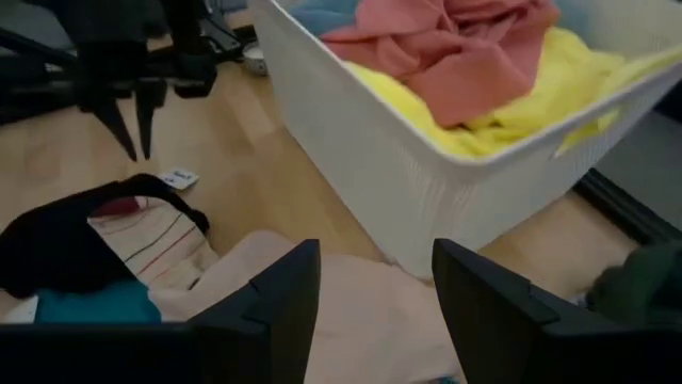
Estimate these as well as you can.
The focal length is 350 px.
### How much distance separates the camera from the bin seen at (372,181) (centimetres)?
The depth is 31.5cm.

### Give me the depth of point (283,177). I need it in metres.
Roughly 0.477m.

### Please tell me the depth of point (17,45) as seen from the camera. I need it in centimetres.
Roughly 49.4cm.

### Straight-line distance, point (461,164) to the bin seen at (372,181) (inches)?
Just about 5.1in.

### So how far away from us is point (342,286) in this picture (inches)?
It's roughly 14.5in from the lens.

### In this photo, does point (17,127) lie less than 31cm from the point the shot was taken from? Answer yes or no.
no

